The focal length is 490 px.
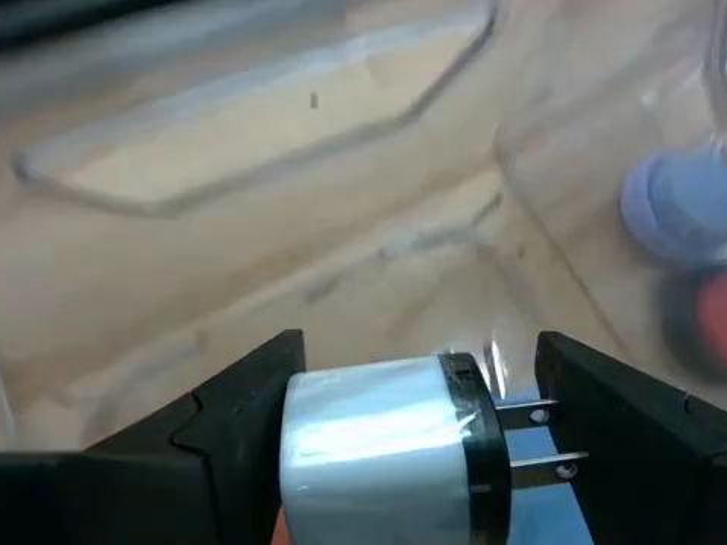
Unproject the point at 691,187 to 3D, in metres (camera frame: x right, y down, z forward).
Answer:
(0.131, -0.034, 0.192)

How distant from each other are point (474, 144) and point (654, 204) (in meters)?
0.07

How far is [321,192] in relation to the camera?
165 millimetres

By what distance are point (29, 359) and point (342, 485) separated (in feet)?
0.37

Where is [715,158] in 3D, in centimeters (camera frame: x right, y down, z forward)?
(14.5, -4.7, 19.7)

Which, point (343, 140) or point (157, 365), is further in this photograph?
point (343, 140)

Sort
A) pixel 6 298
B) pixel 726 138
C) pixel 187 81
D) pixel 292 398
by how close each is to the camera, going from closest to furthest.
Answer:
pixel 292 398 → pixel 6 298 → pixel 187 81 → pixel 726 138

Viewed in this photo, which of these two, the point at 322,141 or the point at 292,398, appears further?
the point at 322,141

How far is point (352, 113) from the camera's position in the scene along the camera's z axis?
174 millimetres

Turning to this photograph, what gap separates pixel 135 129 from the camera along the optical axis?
0.16 metres

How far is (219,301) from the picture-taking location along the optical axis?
5.92 inches

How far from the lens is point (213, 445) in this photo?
6.4cm

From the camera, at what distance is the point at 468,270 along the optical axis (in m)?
0.17

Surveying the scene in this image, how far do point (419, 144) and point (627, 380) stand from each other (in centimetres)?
11.8

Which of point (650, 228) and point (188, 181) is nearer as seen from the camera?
point (188, 181)

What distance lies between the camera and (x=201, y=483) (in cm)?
6.0

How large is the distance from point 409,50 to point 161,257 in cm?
11.6

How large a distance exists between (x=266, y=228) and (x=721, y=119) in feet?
0.64

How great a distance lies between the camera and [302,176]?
165mm

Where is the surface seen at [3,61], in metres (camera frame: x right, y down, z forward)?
(-0.113, -0.066, 0.155)

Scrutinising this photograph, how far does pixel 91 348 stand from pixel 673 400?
0.14 meters

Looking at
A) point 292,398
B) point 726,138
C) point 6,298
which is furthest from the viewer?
point 726,138

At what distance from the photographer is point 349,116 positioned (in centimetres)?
17.3
